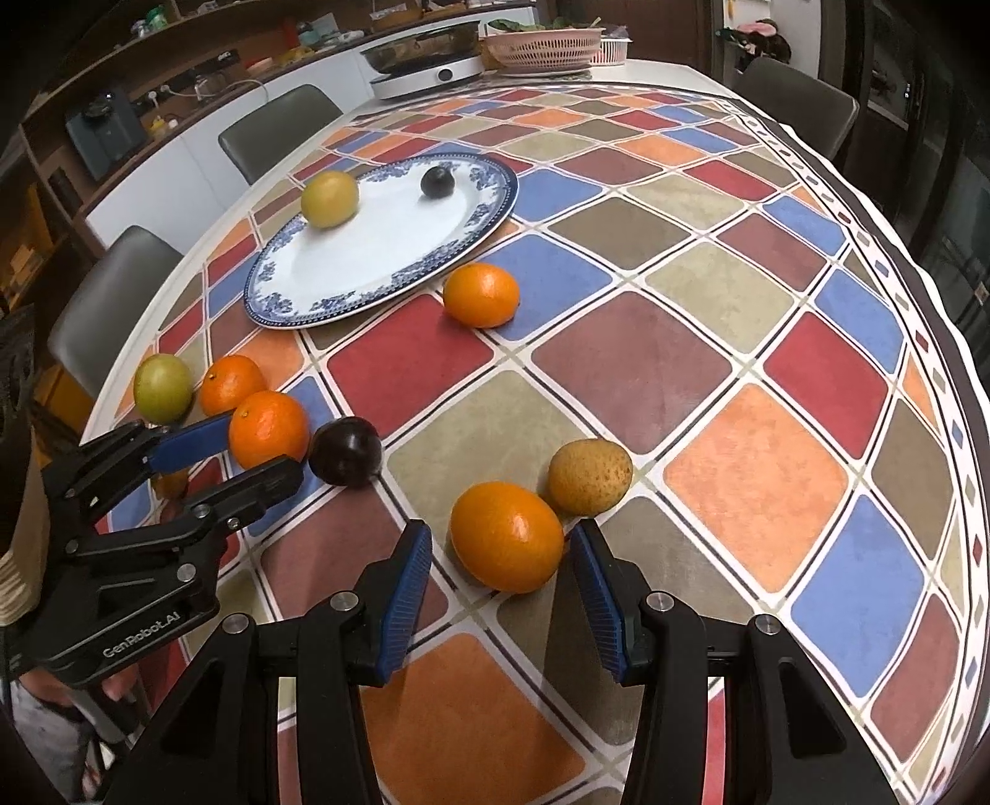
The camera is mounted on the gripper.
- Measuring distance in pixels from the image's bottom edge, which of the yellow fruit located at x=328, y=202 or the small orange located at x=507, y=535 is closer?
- the small orange
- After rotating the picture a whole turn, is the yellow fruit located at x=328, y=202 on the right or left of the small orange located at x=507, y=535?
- left
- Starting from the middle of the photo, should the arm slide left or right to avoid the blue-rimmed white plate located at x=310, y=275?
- right
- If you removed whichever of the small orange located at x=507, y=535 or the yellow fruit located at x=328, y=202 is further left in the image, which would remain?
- the small orange
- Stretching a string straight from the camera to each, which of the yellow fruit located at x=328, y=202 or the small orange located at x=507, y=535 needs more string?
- the yellow fruit
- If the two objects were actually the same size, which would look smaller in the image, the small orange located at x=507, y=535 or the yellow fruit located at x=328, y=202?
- the yellow fruit
